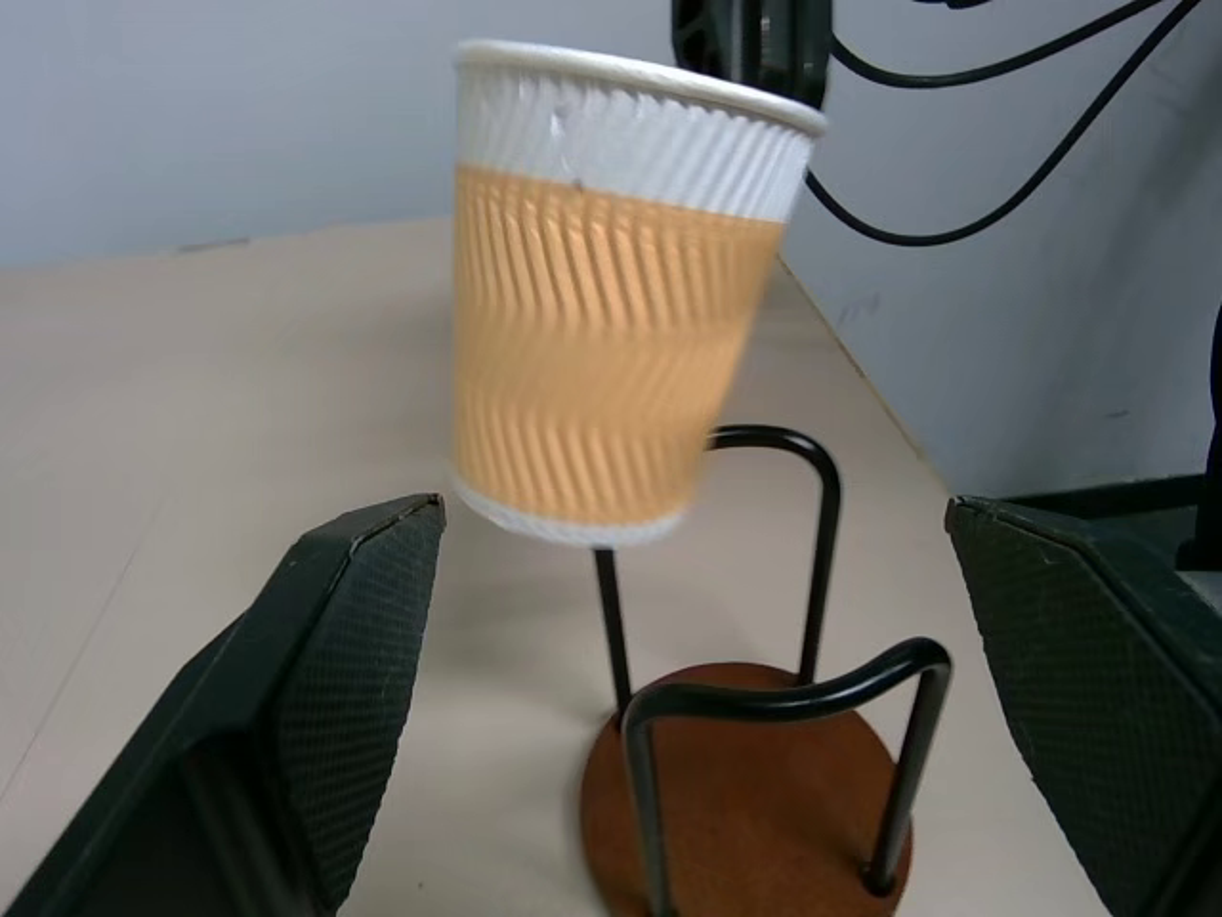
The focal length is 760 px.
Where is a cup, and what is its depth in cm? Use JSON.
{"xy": [625, 190], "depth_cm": 13.6}
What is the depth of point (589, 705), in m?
0.267
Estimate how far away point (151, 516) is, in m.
0.374
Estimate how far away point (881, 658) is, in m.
0.134
